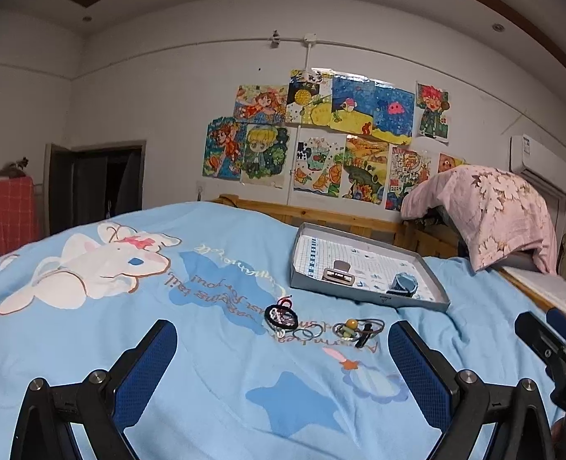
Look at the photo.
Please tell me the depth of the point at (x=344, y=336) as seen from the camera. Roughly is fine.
Around 33 cm.
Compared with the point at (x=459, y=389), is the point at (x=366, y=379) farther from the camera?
Yes.
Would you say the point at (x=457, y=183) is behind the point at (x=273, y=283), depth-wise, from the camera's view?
Yes.
